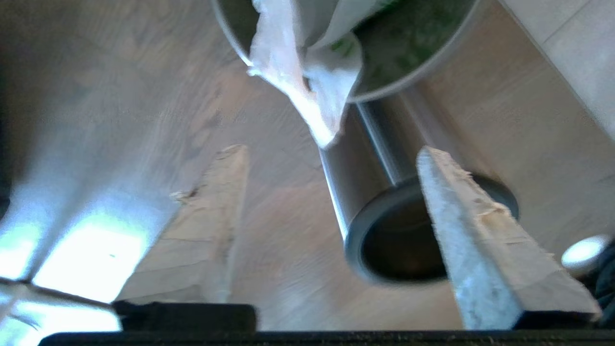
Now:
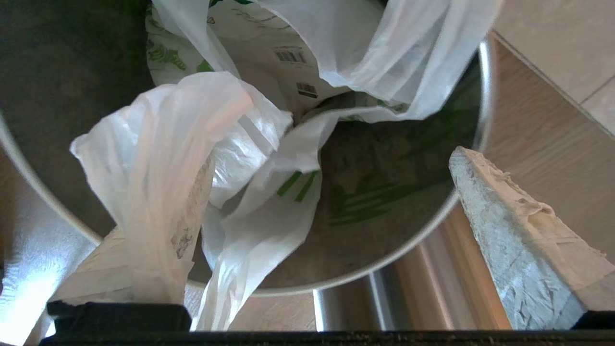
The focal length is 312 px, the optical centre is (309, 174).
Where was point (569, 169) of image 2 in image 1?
[529, 106]
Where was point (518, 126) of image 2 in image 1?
[493, 61]
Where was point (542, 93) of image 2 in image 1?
[514, 32]
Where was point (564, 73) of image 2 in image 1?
[532, 14]
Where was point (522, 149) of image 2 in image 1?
[494, 84]
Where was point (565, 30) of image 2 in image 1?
out of view
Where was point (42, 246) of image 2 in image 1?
[58, 159]
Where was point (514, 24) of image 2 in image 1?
out of view
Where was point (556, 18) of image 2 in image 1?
out of view
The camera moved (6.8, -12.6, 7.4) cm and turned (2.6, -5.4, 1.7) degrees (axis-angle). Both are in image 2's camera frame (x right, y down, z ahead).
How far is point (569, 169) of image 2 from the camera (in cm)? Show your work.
In image 1: (529, 106)
Lens distortion: small
With the camera's turn undone = (529, 106) rotated by (-2.6, 5.4, -1.7) degrees = (572, 109)
Disparity in y = 109 - 169 = -60 px
Pixels from centre = 109 - 174 = -65 px
Depth = (focal length · move down - pixels from centre · move ahead) / disparity = (312 · (-12.6) - (-65) · 7.4) / (-60) = (-3931.2 - (-481)) / (-60) = -3450.2 / (-60) = 57.5 cm
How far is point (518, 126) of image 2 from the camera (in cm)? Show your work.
In image 1: (493, 61)
Lens distortion: small
With the camera's turn undone = (493, 61) rotated by (-2.6, 5.4, -1.7) degrees = (528, 64)
Disparity in y = 64 - 126 = -62 px
Pixels from centre = 64 - 174 = -110 px
Depth = (focal length · move down - pixels from centre · move ahead) / disparity = (312 · (-12.6) - (-110) · 7.4) / (-62) = (-3931.2 - (-814)) / (-62) = -3117.2 / (-62) = 50.3 cm
